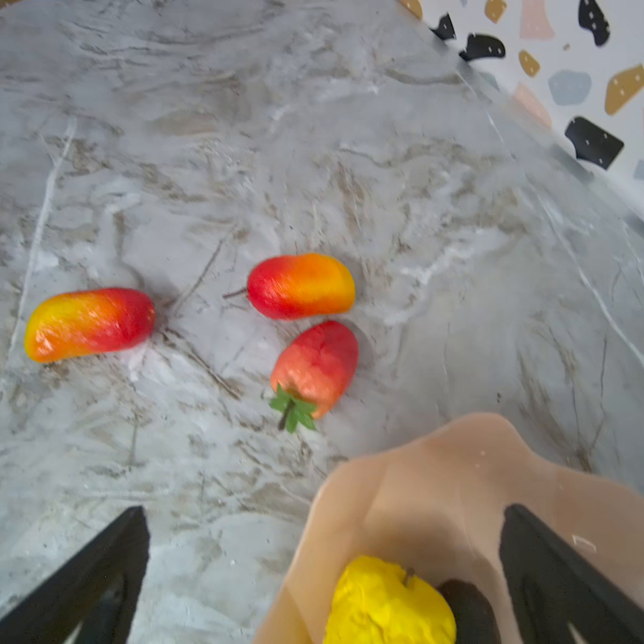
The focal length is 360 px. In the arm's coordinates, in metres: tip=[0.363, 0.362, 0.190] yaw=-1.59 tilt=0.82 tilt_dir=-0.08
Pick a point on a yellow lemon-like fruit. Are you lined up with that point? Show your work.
Yellow lemon-like fruit: at (389, 609)
Going straight down, the gripper lands at: (306, 482)
Offset right in the picture ≈ 0.039 m
Offset up in the picture ≈ -0.049 m
Picture right, in the arm's axes = (cos(yaw), sin(yaw)) = (cos(-1.59), sin(-1.59)) = (-0.019, -1.000)
Picture up, in the arm's axes = (-sin(yaw), cos(yaw)) = (1.000, -0.019)
Move = offset right × picture right + offset up × picture up = 0.039 × (-0.019, -1.000) + (-0.049) × (1.000, -0.019) = (-0.050, -0.038) m
Goal = tip + move = (0.363, 0.362) + (-0.050, -0.038) = (0.313, 0.324) m
Distance to move = √((-0.050)² + (-0.038)²) = 0.063 m
Lined up (within 0.02 m)? 0.063 ≥ 0.02, so no
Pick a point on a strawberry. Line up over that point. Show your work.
Strawberry: at (314, 370)
Going straight down, the gripper lands at: (306, 482)
Offset right in the picture ≈ 0.003 m
Offset up in the picture ≈ 0.066 m
Picture right, in the arm's axes = (cos(yaw), sin(yaw)) = (cos(-1.59), sin(-1.59)) = (-0.019, -1.000)
Picture up, in the arm's axes = (-sin(yaw), cos(yaw)) = (1.000, -0.019)
Move = offset right × picture right + offset up × picture up = 0.003 × (-0.019, -1.000) + 0.066 × (1.000, -0.019) = (0.066, -0.004) m
Goal = tip + move = (0.363, 0.362) + (0.066, -0.004) = (0.429, 0.358) m
Distance to move = √(0.066² + (-0.004)²) = 0.066 m
Lined up already (within 0.02 m)? 0.066 ≥ 0.02, so no
